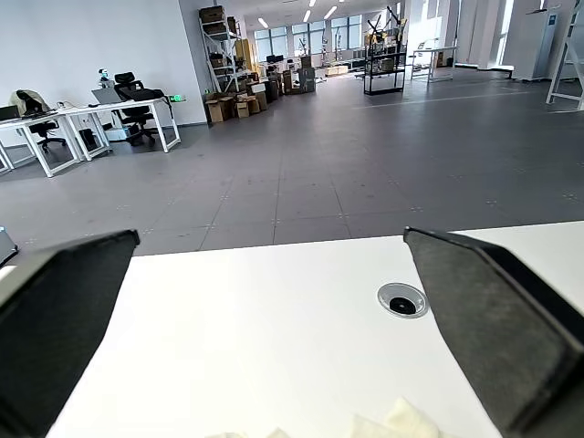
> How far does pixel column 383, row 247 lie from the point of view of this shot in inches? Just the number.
18.2
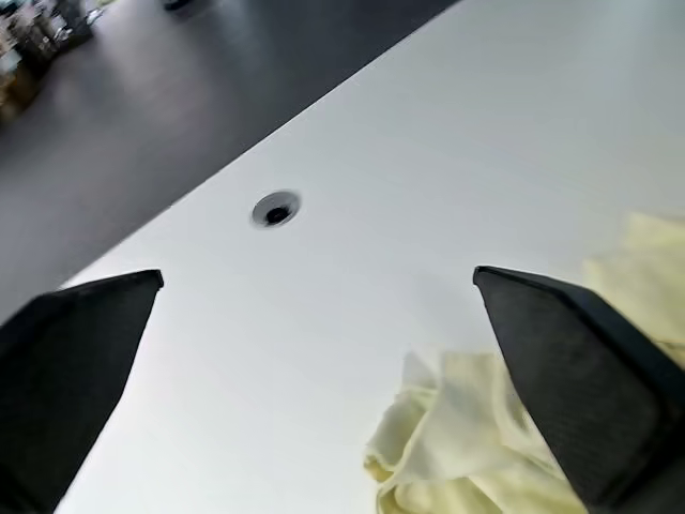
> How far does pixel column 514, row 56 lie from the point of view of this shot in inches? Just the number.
17.1
